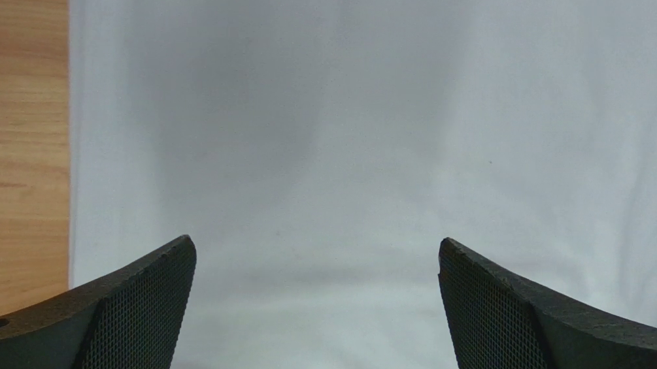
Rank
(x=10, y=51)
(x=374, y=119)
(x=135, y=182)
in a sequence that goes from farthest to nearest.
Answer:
(x=374, y=119) → (x=135, y=182) → (x=10, y=51)

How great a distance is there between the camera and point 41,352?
6.5 centimetres

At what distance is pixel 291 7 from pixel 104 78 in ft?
0.29

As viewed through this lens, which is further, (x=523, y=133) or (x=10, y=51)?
(x=523, y=133)

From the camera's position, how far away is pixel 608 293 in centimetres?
32.6

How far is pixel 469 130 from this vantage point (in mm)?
239

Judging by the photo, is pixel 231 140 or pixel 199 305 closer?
pixel 231 140

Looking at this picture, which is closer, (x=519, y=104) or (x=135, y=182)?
(x=135, y=182)

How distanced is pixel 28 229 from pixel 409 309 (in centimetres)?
21.9

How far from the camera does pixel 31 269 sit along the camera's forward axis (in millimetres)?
200

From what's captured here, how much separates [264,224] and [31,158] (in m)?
0.11

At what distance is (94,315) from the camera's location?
0.266 feet

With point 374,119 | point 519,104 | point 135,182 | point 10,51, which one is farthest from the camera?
point 519,104

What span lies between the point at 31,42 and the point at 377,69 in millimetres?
151

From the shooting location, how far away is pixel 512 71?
233 millimetres

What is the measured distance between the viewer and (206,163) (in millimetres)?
205

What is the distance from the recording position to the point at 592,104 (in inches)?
10.08

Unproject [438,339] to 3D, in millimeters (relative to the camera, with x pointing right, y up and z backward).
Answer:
(77, -108, -294)

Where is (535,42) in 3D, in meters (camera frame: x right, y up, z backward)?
(0.111, 0.076, -0.230)

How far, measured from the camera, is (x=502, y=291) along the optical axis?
0.10 meters

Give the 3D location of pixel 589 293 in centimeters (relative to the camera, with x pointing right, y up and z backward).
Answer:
(19.6, -8.2, -32.0)

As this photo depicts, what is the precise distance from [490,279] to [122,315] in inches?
3.41

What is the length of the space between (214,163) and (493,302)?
146 mm
